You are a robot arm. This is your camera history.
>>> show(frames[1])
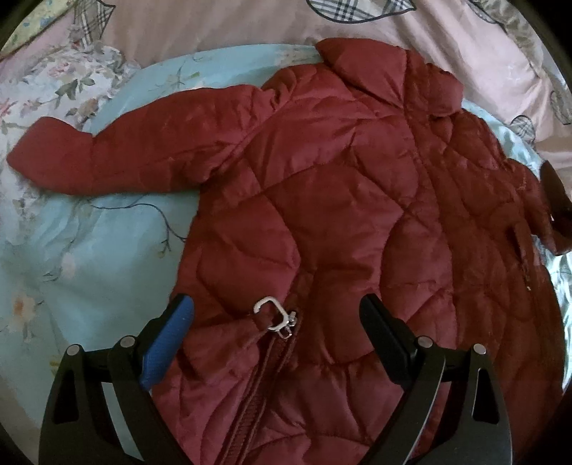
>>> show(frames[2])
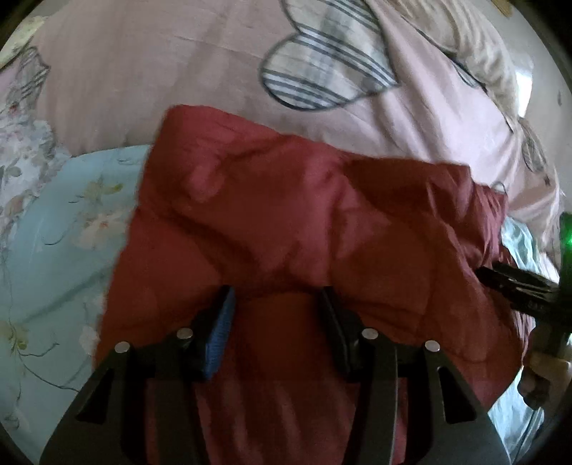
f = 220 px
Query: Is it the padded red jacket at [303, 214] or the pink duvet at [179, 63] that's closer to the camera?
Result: padded red jacket
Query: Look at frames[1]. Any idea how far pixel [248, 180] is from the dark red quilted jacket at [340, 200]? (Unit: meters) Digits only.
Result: 0.075
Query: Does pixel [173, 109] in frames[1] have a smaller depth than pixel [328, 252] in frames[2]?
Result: no
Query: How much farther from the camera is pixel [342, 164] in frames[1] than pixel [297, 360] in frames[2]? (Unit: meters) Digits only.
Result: 0.083
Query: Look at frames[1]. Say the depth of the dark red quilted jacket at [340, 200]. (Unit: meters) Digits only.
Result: 0.164
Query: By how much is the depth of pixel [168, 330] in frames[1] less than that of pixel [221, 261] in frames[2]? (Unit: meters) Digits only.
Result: 0.044
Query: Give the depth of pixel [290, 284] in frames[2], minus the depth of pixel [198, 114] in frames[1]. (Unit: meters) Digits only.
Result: -0.060
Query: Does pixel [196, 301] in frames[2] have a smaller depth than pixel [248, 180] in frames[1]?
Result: yes
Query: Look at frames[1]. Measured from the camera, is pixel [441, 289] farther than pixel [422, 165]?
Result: no
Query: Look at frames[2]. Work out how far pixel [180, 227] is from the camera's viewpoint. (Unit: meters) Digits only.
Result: 0.135
